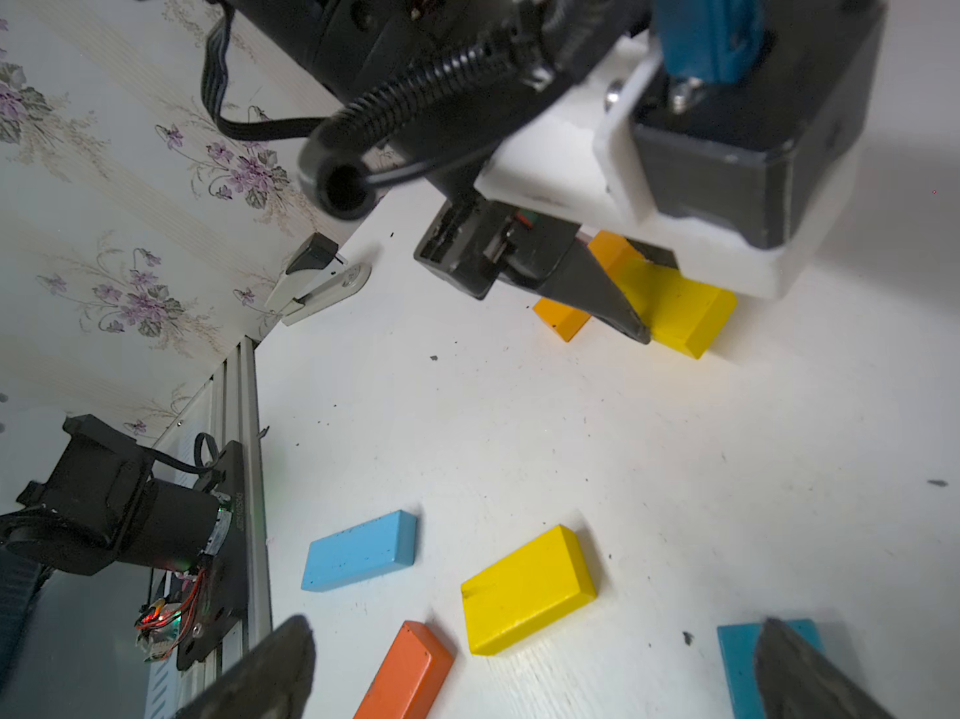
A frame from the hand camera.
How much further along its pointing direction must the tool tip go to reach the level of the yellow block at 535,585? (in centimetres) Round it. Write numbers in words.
Eight centimetres.

